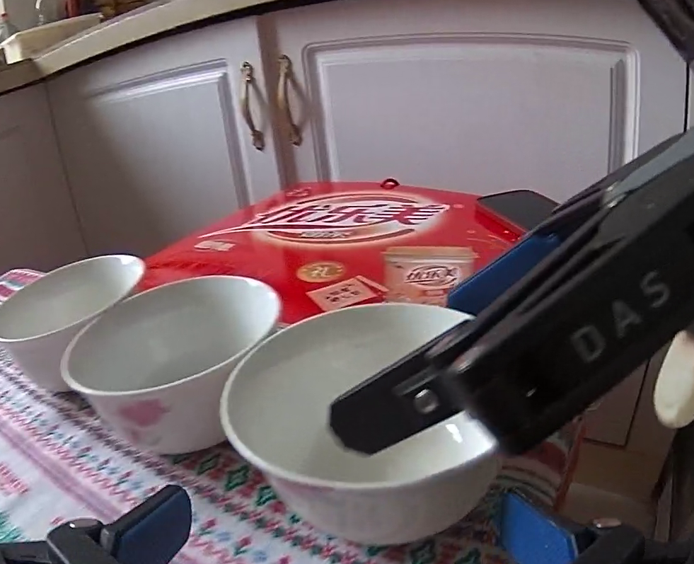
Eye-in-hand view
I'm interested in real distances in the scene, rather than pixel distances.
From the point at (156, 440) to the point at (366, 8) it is 0.64 meters.
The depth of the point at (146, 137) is 0.94 meters.
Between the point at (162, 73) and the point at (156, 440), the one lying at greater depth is the point at (162, 73).
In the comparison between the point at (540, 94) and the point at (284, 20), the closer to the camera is the point at (540, 94).
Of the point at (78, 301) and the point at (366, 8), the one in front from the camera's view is the point at (78, 301).
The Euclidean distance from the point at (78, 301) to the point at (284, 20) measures 0.56 meters.
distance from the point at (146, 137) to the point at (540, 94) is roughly 0.70 meters
